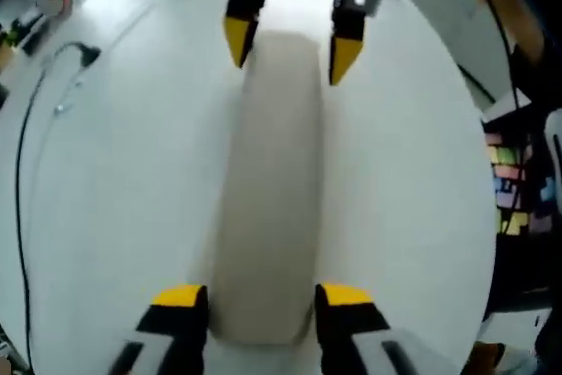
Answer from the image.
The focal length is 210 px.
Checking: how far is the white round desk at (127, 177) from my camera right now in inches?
5.5

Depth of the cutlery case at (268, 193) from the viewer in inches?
4.4

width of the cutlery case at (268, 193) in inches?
2.1

